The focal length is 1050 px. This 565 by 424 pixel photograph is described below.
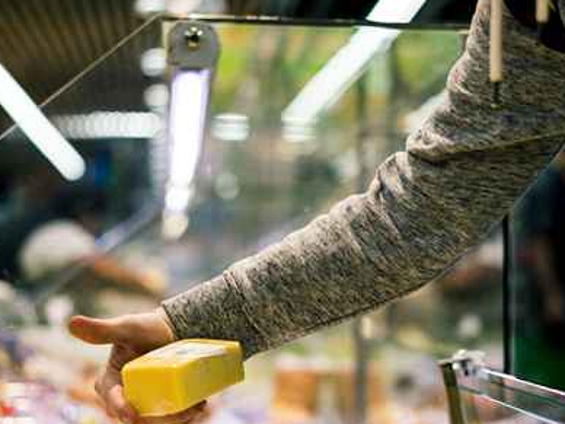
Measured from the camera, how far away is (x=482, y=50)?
1257mm

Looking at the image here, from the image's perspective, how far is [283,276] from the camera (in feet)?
4.39

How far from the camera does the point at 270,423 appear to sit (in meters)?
3.11

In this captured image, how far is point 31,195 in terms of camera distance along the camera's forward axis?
118 inches

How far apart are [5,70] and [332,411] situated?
1.62 meters

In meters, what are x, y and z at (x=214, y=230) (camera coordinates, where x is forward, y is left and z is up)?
(4.73, 0.30, -0.09)

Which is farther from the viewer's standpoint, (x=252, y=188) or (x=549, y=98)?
(x=252, y=188)

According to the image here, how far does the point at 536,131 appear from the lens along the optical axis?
1.27 metres

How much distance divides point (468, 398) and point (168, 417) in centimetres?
38

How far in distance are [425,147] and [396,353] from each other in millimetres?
1717

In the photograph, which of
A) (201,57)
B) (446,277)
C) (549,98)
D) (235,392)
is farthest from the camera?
(235,392)

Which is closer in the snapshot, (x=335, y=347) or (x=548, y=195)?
(x=335, y=347)

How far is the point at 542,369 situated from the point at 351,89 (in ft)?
7.83

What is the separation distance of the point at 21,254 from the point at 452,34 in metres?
2.55

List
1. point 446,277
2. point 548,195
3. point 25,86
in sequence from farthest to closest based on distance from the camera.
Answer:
point 548,195 → point 446,277 → point 25,86

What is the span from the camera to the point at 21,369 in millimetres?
2394

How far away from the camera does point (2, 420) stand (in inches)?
70.8

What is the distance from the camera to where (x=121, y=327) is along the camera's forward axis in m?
1.33

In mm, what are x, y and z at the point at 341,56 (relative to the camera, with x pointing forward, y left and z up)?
(2107, -118, 310)

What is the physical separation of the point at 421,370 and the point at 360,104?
2.36 ft

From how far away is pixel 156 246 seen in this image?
16.2 feet

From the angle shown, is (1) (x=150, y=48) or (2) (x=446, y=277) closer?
(1) (x=150, y=48)

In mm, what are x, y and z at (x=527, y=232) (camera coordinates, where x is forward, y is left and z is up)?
(4470, -1057, -86)
